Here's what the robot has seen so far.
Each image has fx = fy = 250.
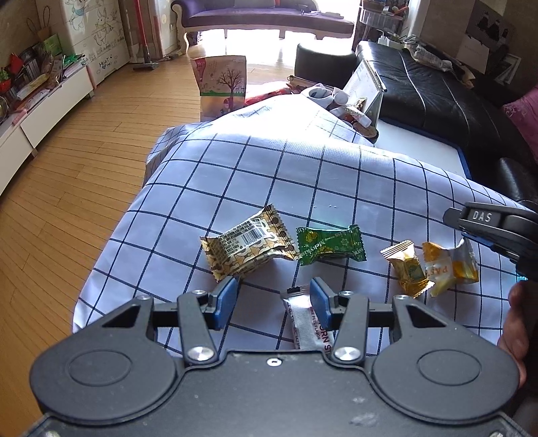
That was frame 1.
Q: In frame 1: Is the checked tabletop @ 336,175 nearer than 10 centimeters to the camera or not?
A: no
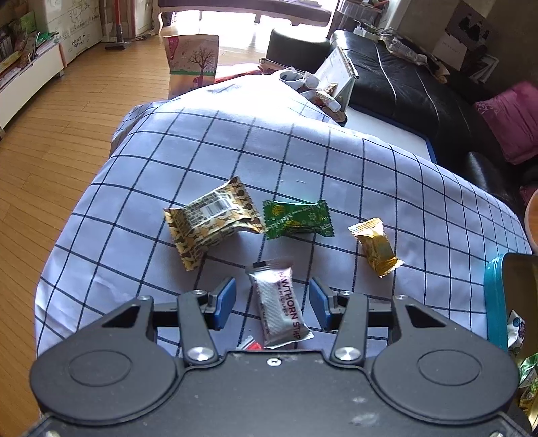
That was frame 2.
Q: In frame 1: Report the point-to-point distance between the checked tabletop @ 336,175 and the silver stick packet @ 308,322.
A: 14.8 centimeters
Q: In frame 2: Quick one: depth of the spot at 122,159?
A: 21.0 centimeters
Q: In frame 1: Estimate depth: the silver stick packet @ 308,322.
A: 17.3 centimeters
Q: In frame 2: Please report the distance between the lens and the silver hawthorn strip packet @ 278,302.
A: 17.1 centimeters
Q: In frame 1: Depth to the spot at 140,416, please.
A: 3.5 centimeters
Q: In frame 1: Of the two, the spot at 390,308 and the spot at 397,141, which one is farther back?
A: the spot at 397,141
